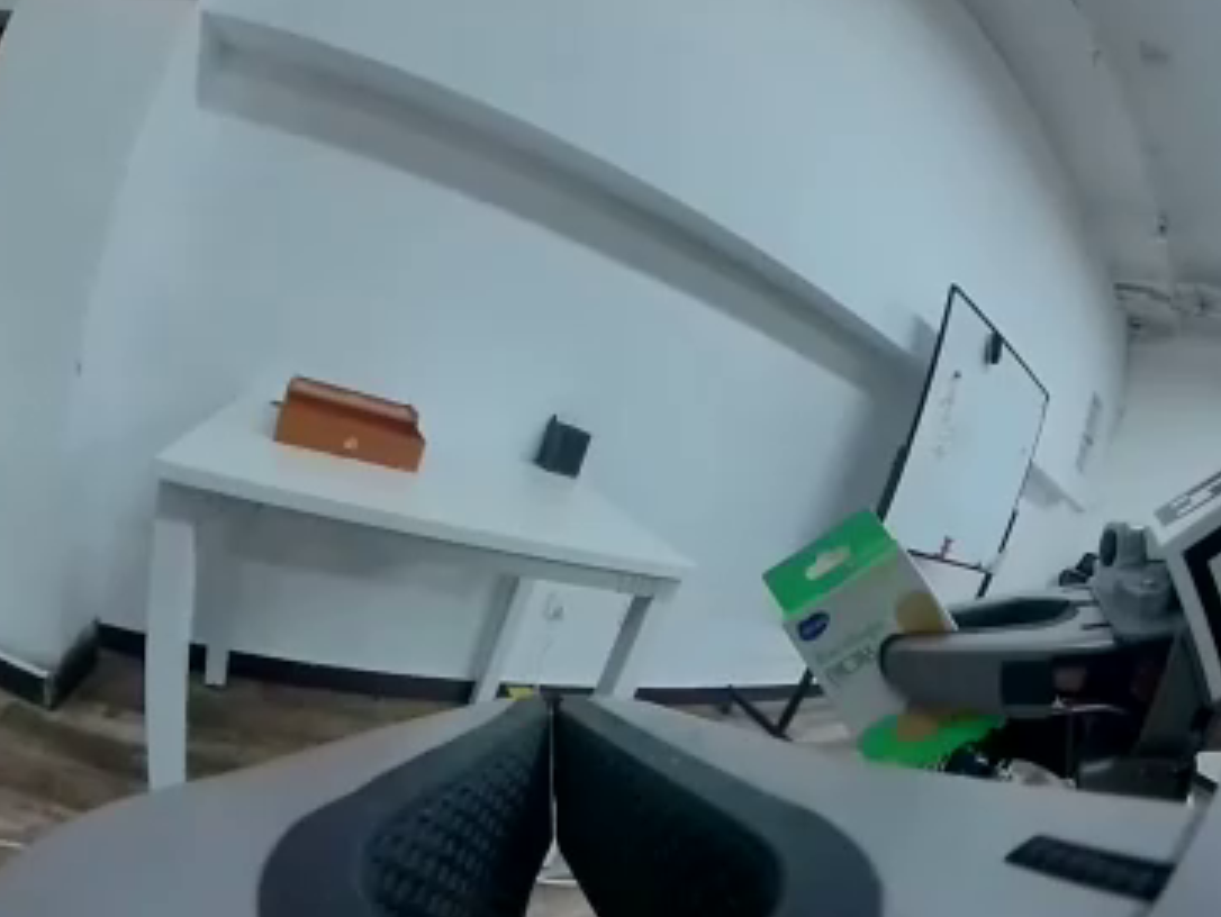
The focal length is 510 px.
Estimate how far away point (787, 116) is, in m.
1.62
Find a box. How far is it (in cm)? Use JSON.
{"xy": [332, 419], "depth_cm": 99.7}
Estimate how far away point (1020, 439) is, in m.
2.49
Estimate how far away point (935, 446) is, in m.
2.08
